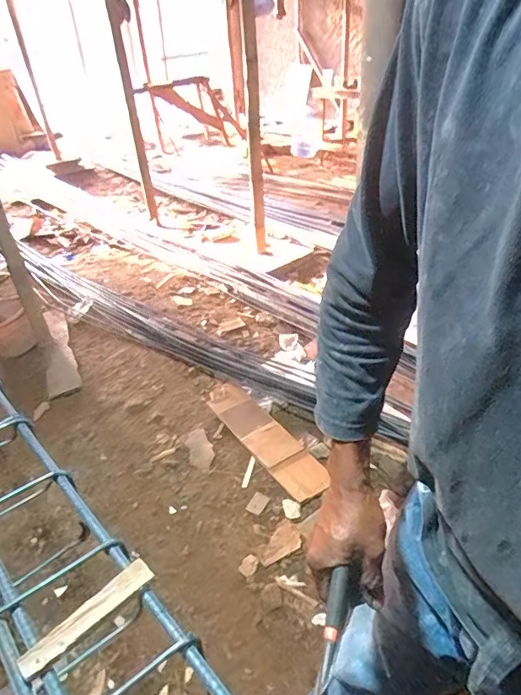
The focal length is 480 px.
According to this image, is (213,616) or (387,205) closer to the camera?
(387,205)

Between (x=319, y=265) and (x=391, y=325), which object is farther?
(x=319, y=265)

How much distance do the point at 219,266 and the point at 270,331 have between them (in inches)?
30.39

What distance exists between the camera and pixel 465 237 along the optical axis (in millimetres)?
269

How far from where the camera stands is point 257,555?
1316mm

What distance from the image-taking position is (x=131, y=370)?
1.96m

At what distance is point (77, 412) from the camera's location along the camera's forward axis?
1745 millimetres

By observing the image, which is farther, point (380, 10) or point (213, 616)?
point (213, 616)

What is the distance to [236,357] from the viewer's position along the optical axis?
2016 mm

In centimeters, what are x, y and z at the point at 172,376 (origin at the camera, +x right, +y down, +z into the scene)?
(-35.3, 11.7, 191.0)

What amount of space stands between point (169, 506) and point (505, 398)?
4.355 ft

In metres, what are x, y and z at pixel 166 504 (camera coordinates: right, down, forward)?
(-0.287, 0.480, 1.456)

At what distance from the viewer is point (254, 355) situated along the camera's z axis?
6.579 ft

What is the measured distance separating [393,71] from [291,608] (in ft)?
3.96

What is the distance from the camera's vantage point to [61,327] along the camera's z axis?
2.18 metres

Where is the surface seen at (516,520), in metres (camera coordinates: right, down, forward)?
(0.157, 0.106, 0.292)

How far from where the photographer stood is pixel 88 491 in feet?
4.89

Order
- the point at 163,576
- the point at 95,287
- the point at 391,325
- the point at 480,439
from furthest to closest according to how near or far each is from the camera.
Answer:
1. the point at 95,287
2. the point at 163,576
3. the point at 391,325
4. the point at 480,439

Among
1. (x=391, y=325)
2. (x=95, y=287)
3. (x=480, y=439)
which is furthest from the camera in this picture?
(x=95, y=287)

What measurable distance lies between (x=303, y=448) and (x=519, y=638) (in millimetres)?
1259

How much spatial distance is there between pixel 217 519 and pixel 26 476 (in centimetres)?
64.5

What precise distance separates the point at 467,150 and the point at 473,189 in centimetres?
2.1

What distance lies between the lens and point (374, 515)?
0.49 metres
